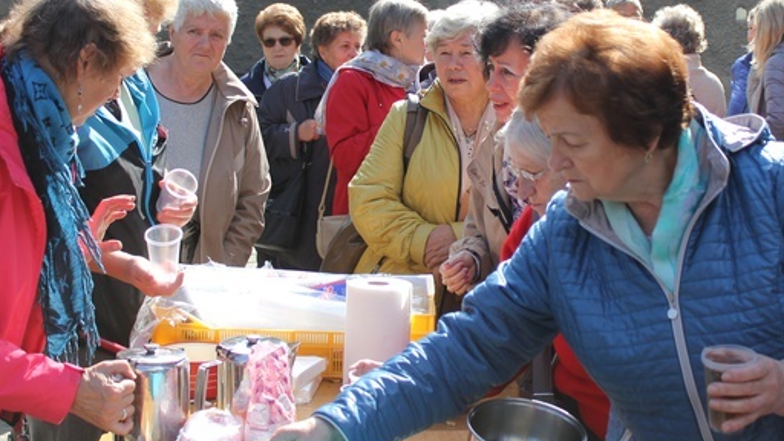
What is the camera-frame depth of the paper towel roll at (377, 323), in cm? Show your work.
Edge pixels: (357, 276), (353, 382)
Physical span parallel to the image plane ≈ 26.0 cm
Span in the image = √((357 - 353)² + (382 - 276)²) = 106 px
Focal length ≈ 1130 px
Distance = focal length × physical span / span in the image = 1130 × 26.0 / 106 = 277.2 cm
